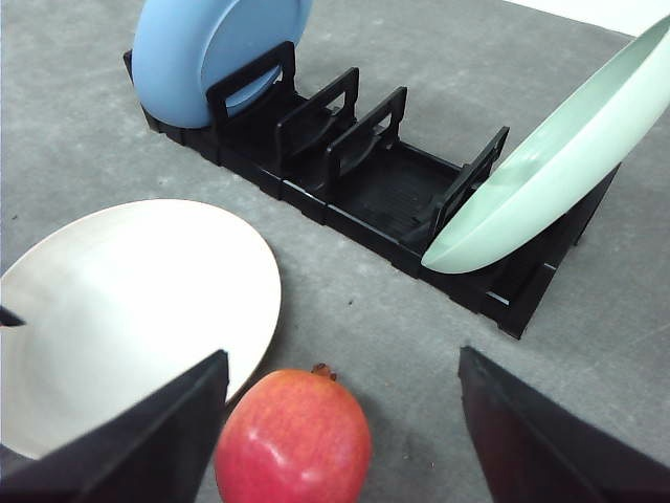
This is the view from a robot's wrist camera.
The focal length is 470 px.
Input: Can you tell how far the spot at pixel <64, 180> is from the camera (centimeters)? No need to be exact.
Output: The depth is 44 centimeters.
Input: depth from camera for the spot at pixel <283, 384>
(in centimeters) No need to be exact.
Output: It's 24 centimeters away.
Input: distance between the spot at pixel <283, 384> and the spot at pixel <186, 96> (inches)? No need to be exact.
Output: About 10 inches.
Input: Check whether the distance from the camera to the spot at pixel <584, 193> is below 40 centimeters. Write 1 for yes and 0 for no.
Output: 1
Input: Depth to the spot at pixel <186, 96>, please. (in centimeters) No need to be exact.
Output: That's 39 centimeters.
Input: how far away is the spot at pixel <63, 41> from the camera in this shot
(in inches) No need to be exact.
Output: I'd estimate 23 inches.
